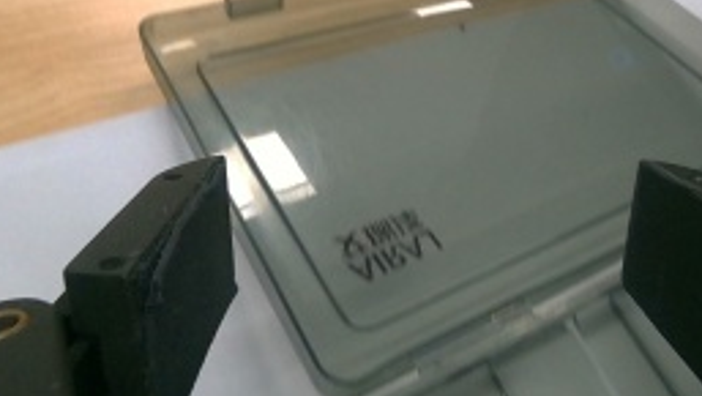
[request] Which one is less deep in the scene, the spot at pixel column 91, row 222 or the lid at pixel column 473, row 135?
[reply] The spot at pixel column 91, row 222
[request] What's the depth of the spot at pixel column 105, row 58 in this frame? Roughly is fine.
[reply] 21 cm
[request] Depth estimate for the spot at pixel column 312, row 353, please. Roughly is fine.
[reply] 13 cm
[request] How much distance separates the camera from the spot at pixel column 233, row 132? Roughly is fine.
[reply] 18 cm
